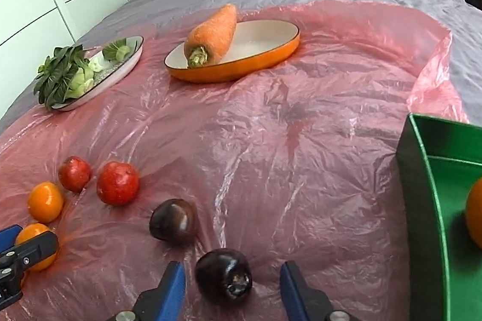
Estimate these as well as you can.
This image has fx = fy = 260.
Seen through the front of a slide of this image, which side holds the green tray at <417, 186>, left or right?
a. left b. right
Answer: b
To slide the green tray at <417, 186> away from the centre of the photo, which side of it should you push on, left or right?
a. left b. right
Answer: a
